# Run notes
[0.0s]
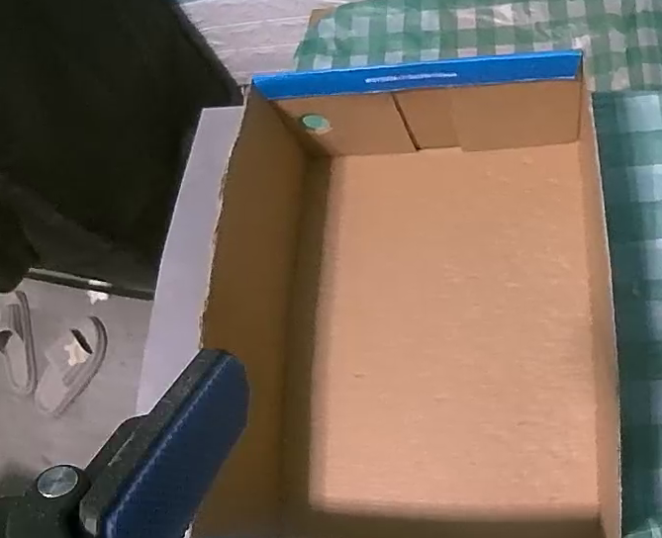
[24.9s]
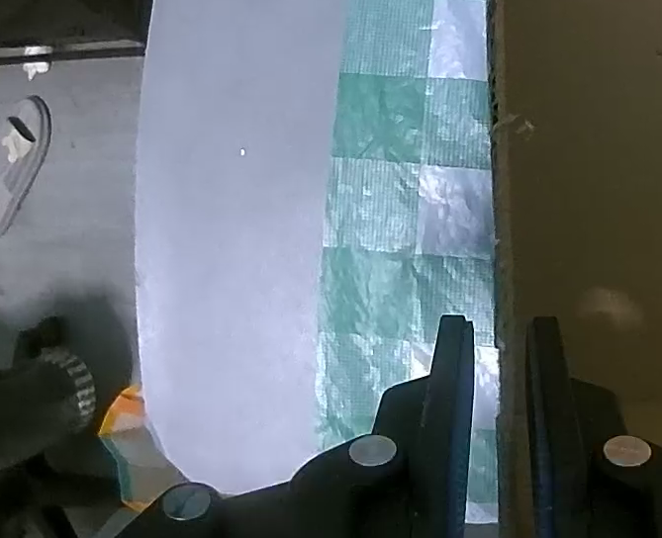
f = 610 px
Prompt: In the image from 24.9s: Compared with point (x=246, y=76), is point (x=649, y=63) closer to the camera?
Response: Yes

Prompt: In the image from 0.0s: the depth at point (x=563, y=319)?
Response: Roughly 38.4 cm.

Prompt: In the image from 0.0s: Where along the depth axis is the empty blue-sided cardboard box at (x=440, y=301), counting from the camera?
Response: Looks like 41.9 cm.

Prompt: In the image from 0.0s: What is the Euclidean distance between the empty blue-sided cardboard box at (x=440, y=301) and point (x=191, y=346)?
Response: 20.3 cm

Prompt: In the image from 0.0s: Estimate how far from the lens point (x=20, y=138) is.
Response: That's 75.7 cm.

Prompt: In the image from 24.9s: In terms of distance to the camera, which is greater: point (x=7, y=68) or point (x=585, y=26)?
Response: Point (x=7, y=68) is more distant.

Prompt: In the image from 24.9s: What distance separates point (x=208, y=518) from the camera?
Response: Maybe 7.8 cm.

